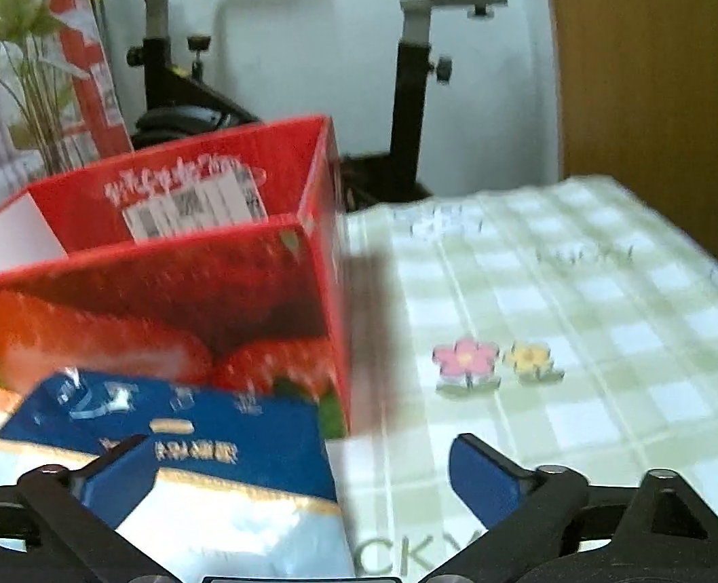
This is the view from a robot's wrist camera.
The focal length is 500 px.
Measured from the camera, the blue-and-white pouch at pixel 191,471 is 18.4 cm away.
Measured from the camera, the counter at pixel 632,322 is 31.5 cm away.
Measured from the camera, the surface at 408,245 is 46.4 cm away.
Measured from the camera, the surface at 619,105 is 57.8 cm away.
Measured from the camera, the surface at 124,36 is 113.7 cm away.
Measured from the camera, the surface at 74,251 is 45.3 cm away.
